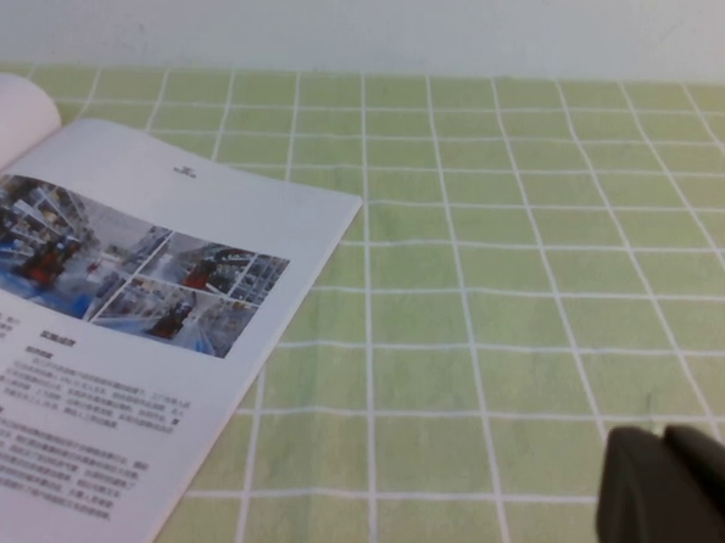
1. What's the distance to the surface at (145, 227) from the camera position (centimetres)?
It's 41.7 centimetres away.
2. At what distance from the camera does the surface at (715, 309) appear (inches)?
It's 15.2 inches away.
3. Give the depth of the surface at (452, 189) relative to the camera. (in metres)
Maybe 0.464 metres.
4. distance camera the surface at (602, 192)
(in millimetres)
I'd say 468 millimetres.
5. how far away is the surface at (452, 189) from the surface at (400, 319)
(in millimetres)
I get 129 millimetres.
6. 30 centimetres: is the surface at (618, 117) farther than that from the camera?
Yes
